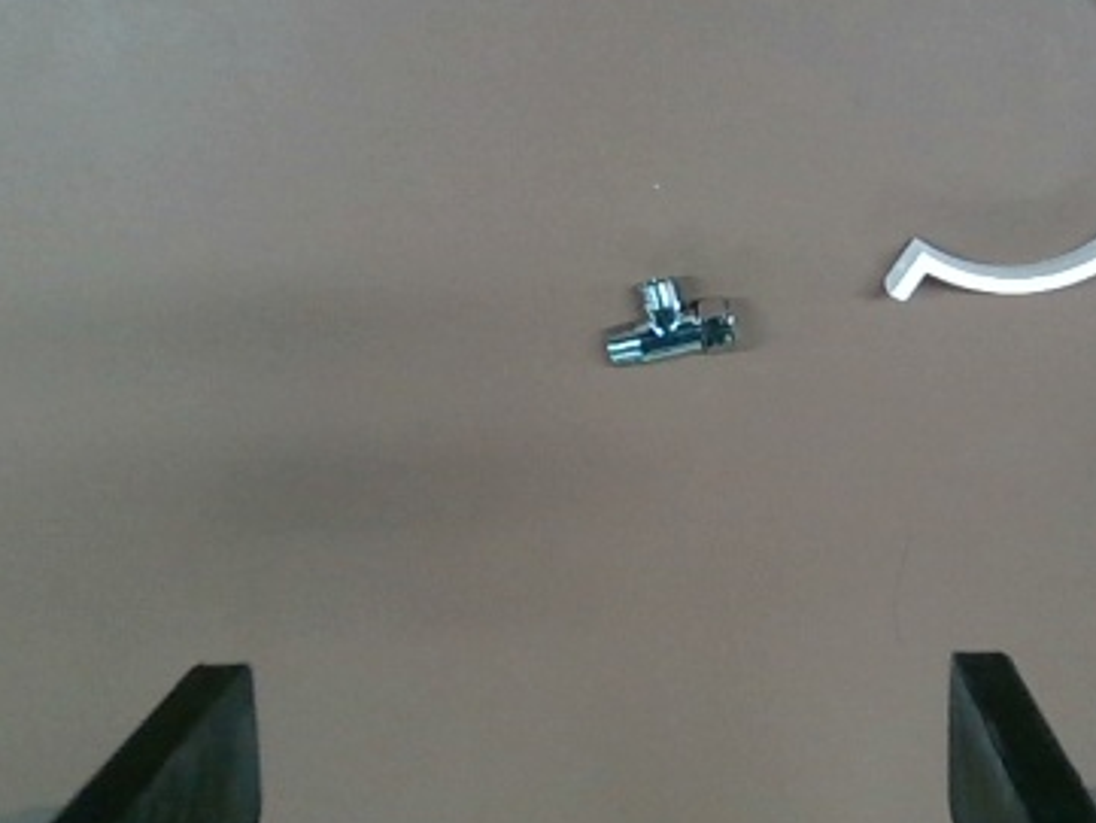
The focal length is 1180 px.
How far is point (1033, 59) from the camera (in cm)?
52.9
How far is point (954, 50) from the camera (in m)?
0.530
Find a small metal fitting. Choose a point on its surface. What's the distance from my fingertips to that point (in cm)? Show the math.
Where the fingertips would meet: pixel (609, 685), depth: about 16.4 cm
Small metal fitting: pixel (678, 326), depth: about 53.8 cm
Forward = object depth - fingertip depth = 53.8 - 16.4 = 37.4 cm
Right of the fingertips: about 0.8 cm
Down from the fingertips: about -2.3 cm
Straight-line distance = sqrt(forward^2 + right^2 + down^2) = sqrt(37.4^2 + 0.8^2 + (-2.3)^2) = 37.5 cm
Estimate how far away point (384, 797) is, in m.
0.602
